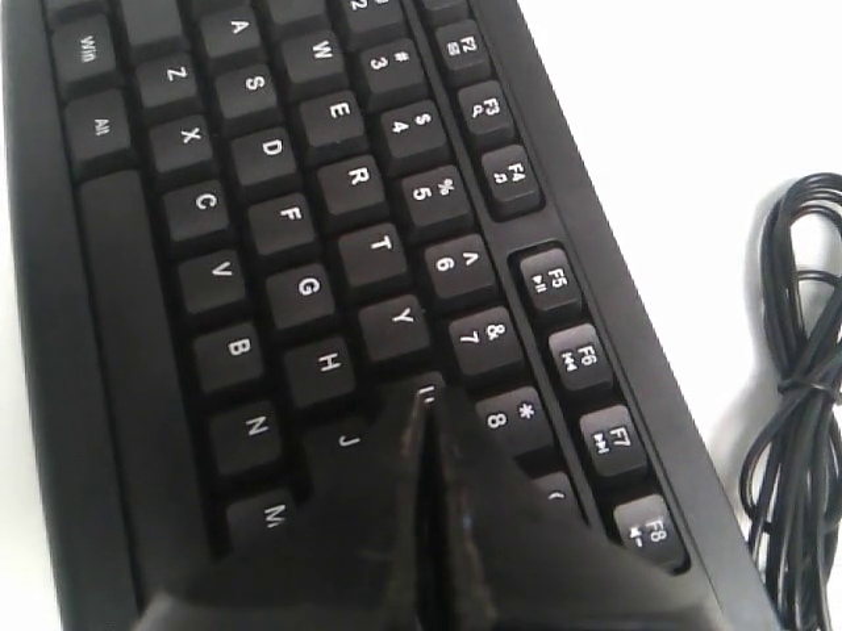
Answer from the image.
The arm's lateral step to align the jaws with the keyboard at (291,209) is 1.3 inches to the left.
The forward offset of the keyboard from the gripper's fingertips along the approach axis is 2.2 inches.
